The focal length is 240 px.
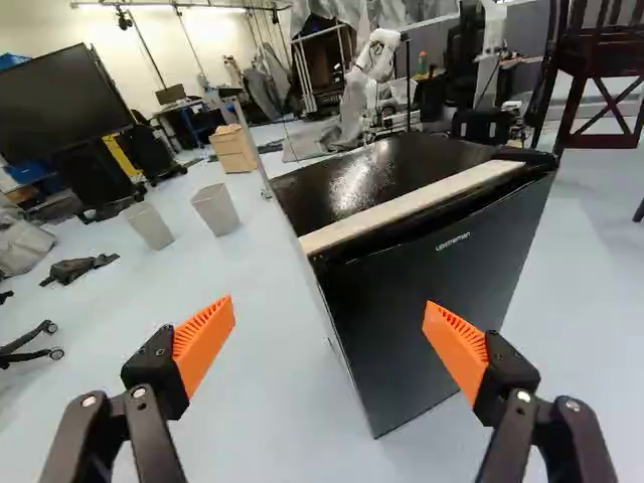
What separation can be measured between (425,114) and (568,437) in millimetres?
2918

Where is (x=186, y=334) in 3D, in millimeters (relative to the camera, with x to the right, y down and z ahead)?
(-81, 47, 134)

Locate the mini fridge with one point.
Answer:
[436,297]

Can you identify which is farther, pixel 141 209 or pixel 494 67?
pixel 141 209

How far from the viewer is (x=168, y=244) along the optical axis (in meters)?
2.18

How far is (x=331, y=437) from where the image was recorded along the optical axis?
0.81 metres

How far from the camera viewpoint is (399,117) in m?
2.23

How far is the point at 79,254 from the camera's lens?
100.75 inches

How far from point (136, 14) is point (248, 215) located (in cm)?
578.2

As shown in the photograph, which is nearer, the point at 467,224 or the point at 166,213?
the point at 467,224

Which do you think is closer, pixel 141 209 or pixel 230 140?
pixel 141 209

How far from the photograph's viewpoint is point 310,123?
17.115 ft

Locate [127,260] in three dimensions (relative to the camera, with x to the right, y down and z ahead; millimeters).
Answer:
(-1861, 85, 2169)

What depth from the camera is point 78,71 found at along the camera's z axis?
2.32 metres

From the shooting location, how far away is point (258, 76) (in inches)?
255.17

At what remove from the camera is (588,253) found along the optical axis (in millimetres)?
1193

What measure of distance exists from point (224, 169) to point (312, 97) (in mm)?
2902

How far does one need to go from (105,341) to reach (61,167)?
9.714 ft
